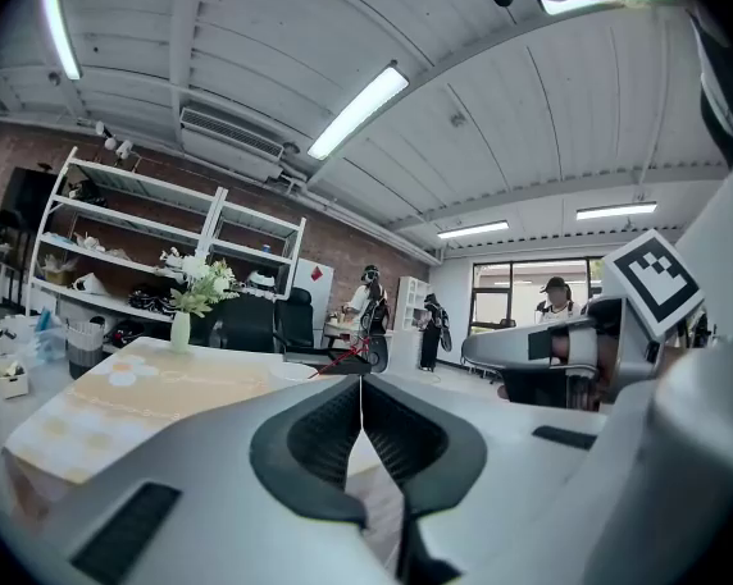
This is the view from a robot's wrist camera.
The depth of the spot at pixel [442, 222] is 3.36 meters.
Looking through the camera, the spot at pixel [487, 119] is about 1.24 meters away.
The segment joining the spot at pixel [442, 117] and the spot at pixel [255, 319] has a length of 2.56 meters.
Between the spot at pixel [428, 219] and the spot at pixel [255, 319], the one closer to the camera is the spot at pixel [255, 319].
